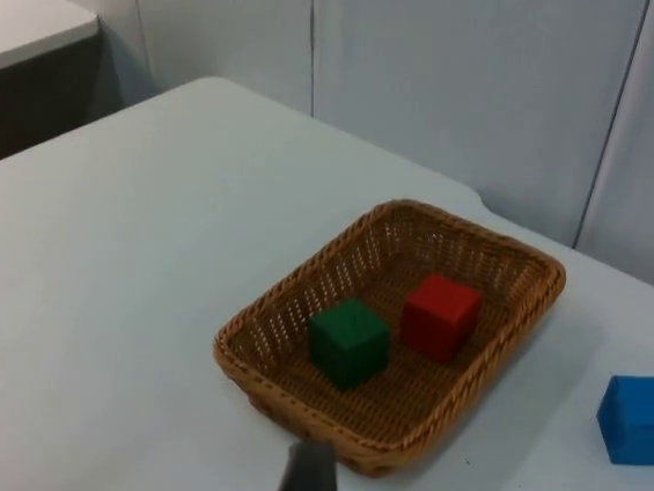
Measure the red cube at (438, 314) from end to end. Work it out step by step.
Physical size ~ 6.9 cm
Edge pixels: (420, 353), (455, 282)
Apparent size = sqrt((455 - 420)**2 + (353 - 282)**2) = 79 px
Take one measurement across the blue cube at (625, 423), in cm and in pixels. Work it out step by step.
Physical size ~ 6.6 cm
Edge pixels: (625, 376), (625, 463)
Apparent size = 463 - 376 = 87 px
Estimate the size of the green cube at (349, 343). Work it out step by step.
Physical size ~ 6.7 cm
Edge pixels: (329, 309), (369, 377)
Apparent size = sqrt((369 - 329)**2 + (377 - 309)**2) = 79 px
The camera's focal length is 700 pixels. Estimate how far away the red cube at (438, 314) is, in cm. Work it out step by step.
Distance from the camera = focal length * physical size / apparent size = 700 * 6.9 / 79 = 61.1 cm
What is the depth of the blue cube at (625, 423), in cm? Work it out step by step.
Distance from the camera = focal length * physical size / apparent size = 700 * 6.6 / 87 = 53.1 cm
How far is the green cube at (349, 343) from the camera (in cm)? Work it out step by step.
Distance from the camera = focal length * physical size / apparent size = 700 * 6.7 / 79 = 59.4 cm
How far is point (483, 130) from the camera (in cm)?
79.5
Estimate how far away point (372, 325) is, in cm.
58.3
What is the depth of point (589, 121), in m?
0.703
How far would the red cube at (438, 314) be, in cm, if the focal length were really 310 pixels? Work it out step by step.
Distance from the camera = focal length * physical size / apparent size = 310 * 6.9 / 79 = 27.1 cm
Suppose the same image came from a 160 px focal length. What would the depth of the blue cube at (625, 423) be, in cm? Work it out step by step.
Distance from the camera = focal length * physical size / apparent size = 160 * 6.6 / 87 = 12.1 cm
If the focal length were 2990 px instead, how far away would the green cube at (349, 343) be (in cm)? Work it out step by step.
Distance from the camera = focal length * physical size / apparent size = 2990 * 6.7 / 79 = 253.6 cm
